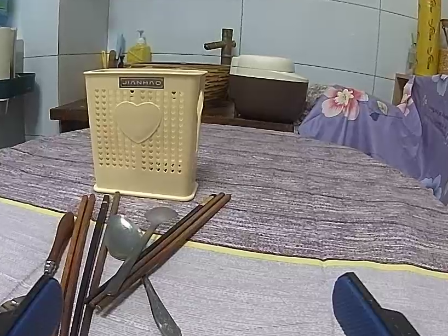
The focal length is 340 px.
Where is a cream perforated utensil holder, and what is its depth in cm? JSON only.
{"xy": [144, 133], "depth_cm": 39.0}
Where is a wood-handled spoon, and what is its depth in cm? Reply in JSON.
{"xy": [59, 236], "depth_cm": 30.6}
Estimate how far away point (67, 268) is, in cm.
26.8
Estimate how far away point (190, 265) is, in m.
0.293
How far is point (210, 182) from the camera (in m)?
0.478
